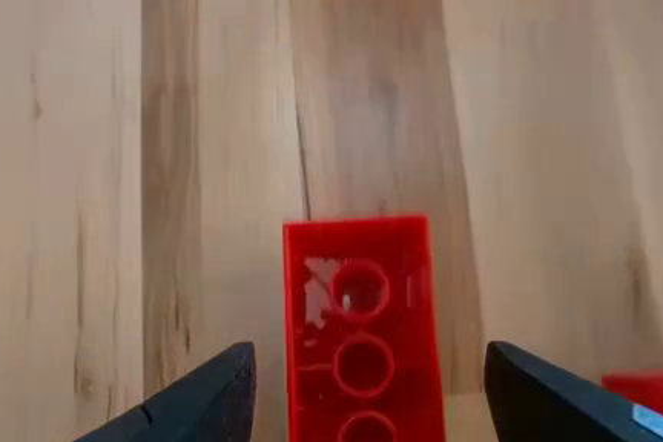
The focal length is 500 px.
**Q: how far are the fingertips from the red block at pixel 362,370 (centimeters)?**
I'd put it at 0.6 centimeters.

